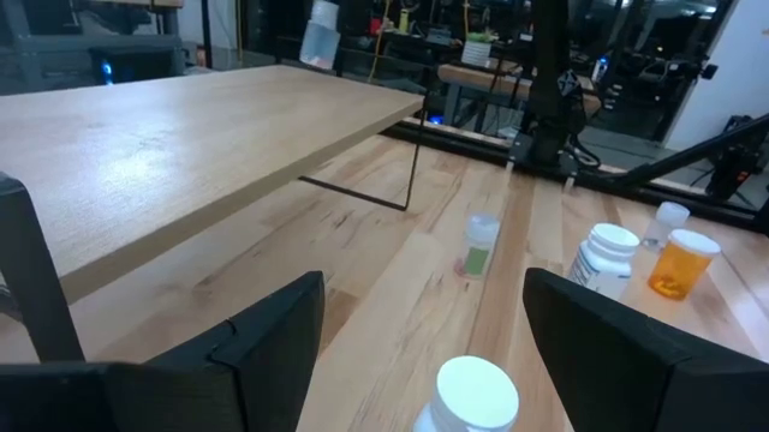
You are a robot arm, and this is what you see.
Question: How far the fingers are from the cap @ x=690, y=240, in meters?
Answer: 0.423 meters

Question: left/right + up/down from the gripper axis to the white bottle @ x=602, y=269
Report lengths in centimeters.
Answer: Right by 17.9 centimeters, down by 10.2 centimeters

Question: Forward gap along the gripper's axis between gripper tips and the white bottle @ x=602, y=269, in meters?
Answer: 0.212 meters

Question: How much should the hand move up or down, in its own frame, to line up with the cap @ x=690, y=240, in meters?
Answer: Down by 0.101 meters

